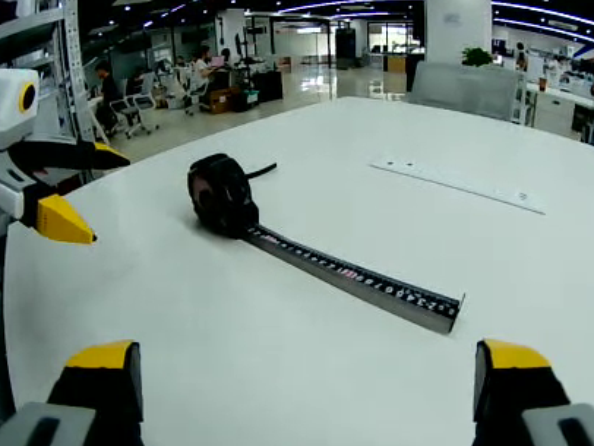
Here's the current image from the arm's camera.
The point at x=309, y=34: more than 1000 centimeters from the lens or not? Answer: No.
Of the point at x=458, y=69 and the point at x=166, y=293, is the latter farther from the camera? Answer: No.
Given the point at x=249, y=113 and the point at x=423, y=402, return the one closer to the camera. Answer: The point at x=423, y=402.
Estimate the real-world distance between the point at x=309, y=34 and the point at x=423, y=402. Roughly is fine. Answer: 639 centimeters.
